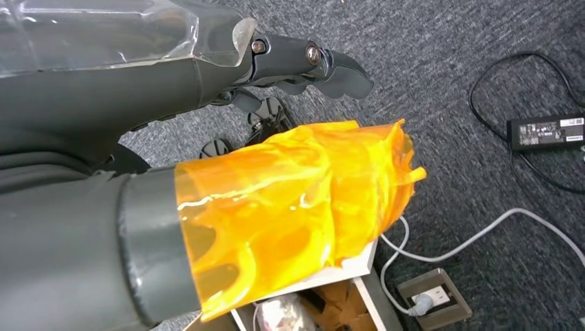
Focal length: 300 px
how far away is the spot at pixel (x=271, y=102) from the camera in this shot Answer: The camera sees the spot at pixel (x=271, y=102) at a depth of 0.688 m.
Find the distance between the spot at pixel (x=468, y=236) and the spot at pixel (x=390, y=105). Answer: The real-world distance between the spot at pixel (x=468, y=236) and the spot at pixel (x=390, y=105) is approximately 0.313 m.
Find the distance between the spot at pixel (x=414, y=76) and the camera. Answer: From the lens, the spot at pixel (x=414, y=76) is about 0.582 m away.
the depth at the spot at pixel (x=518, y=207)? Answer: The depth of the spot at pixel (x=518, y=207) is 0.560 m.
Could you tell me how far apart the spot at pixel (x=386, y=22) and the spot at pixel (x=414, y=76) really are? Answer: The straight-line distance between the spot at pixel (x=386, y=22) and the spot at pixel (x=414, y=76) is 0.119 m.
